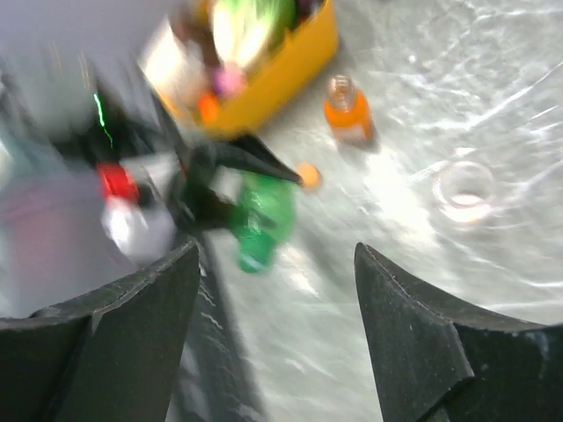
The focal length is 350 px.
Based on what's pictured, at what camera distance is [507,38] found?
50.4 cm

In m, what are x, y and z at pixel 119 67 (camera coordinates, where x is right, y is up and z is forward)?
(-0.384, 0.322, 0.779)

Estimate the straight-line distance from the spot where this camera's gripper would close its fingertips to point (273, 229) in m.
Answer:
0.159

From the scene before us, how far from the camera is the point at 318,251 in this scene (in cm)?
52.9

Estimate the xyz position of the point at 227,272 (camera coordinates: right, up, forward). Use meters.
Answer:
(-0.102, -0.106, 0.579)

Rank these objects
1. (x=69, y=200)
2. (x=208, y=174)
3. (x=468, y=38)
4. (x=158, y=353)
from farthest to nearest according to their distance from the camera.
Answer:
(x=69, y=200) → (x=468, y=38) → (x=208, y=174) → (x=158, y=353)

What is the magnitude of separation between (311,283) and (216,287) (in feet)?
0.558

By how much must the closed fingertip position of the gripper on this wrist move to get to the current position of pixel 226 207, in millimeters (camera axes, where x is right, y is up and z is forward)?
(-54, 20, 185)

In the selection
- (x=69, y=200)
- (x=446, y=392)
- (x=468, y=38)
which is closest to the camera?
(x=446, y=392)

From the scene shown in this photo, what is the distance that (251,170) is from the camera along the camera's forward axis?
0.325m

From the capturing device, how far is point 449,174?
48.6cm

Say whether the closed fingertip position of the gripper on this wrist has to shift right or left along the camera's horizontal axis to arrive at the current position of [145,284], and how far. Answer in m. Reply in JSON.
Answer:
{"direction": "left", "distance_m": 0.035}

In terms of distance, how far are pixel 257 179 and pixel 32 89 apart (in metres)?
0.189

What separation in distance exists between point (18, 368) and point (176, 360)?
7.2 cm

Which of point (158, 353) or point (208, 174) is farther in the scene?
point (208, 174)

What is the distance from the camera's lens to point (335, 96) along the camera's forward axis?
1.521 feet

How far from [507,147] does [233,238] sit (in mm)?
432

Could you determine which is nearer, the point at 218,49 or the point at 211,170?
the point at 211,170

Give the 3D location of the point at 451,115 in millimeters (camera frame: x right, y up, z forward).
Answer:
(241, 138, 506)

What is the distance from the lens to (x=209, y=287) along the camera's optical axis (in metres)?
0.587

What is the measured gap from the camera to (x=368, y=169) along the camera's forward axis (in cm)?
53.3

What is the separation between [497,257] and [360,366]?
0.751ft

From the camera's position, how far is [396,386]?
0.091 meters

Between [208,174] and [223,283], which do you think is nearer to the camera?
[208,174]

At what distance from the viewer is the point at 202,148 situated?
30.0 centimetres

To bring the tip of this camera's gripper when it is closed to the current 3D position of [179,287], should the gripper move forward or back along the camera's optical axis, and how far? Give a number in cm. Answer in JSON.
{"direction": "back", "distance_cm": 2.8}

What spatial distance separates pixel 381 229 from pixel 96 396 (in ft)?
1.523
